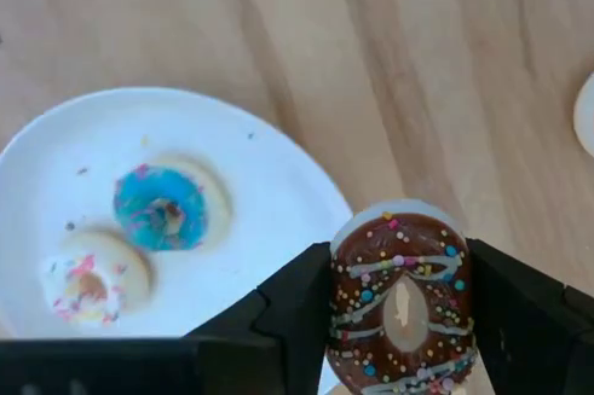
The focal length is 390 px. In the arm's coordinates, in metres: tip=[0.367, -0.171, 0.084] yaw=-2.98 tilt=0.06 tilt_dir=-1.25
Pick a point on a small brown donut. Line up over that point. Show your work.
Small brown donut: at (403, 352)
Where the gripper would land: (392, 250)
Error right in the picture ≈ 0.002 m
Error up in the picture ≈ -0.013 m
Picture right, in the arm's axes = (cos(yaw), sin(yaw)) = (cos(-2.98), sin(-2.98)) = (-0.987, -0.161)
Picture up, in the arm's axes = (-sin(yaw), cos(yaw)) = (0.161, -0.987)
Move = error right · picture right + error up · picture up = 0.002 · (-0.987, -0.161) + (-0.013) · (0.161, -0.987) = (-0.004, 0.013) m
New position = tip + move = (0.367, -0.171) + (-0.004, 0.013) = (0.363, -0.158) m
Distance to move = √((-0.004)² + 0.013²) = 0.014 m
Lined up to begin with (within 0.02 m)? 0.014 < 0.02, so yes
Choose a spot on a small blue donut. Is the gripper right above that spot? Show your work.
Small blue donut: at (161, 214)
Where the gripper would land: (392, 250)
Error right in the picture ≈ -0.104 m
Error up in the picture ≈ -0.018 m (as if seen from straight overhead; perspective puts the point's pixel above the landing spot)
Picture right, in the arm's axes = (cos(yaw), sin(yaw)) = (cos(-2.98), sin(-2.98)) = (-0.987, -0.161)
Picture up, in the arm's axes = (-sin(yaw), cos(yaw)) = (0.161, -0.987)
Move = error right · picture right + error up · picture up = -0.104 · (-0.987, -0.161) + (-0.018) · (0.161, -0.987) = (0.100, 0.035) m
New position = tip + move = (0.367, -0.171) + (0.100, 0.035) = (0.467, -0.136) m
Distance to move = √(0.100² + 0.035²) = 0.106 m
Lined up (within 0.02 m)? 0.106 ≥ 0.02, so no
